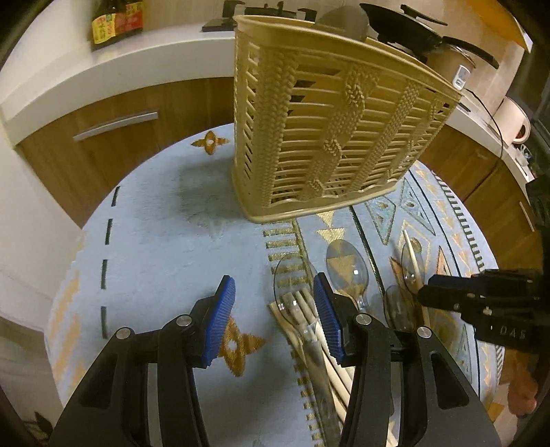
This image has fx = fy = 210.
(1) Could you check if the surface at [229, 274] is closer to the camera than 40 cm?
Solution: yes
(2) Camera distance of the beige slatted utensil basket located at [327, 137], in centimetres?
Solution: 11.2 cm
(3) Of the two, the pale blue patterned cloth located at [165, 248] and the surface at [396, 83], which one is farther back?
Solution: the pale blue patterned cloth located at [165, 248]
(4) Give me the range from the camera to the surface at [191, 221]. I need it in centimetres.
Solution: 16.9 cm
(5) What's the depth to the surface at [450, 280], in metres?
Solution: 0.136 m
